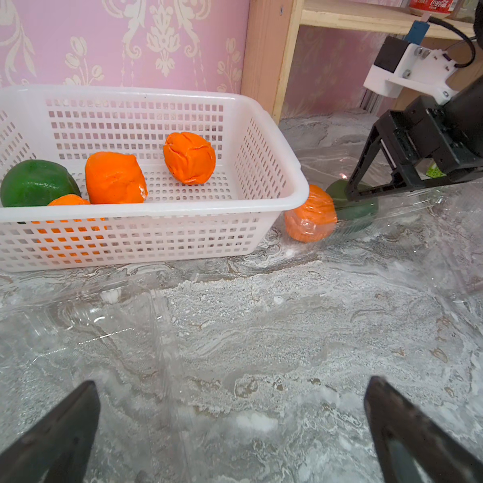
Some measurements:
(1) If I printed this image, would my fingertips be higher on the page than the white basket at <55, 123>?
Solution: No.
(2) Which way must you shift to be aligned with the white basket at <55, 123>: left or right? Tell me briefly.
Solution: Left, judging by the image.
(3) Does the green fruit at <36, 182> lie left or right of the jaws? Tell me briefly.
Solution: Left, I think.
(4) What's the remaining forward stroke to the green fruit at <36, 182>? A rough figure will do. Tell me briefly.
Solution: The green fruit at <36, 182>: 22 centimetres.
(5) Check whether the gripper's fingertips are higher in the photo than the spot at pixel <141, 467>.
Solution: Yes.
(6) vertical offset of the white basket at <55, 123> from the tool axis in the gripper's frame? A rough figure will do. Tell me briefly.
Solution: That's 5 centimetres up, gripper frame.
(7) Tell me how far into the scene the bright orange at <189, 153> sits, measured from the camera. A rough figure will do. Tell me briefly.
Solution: 38 centimetres or so.
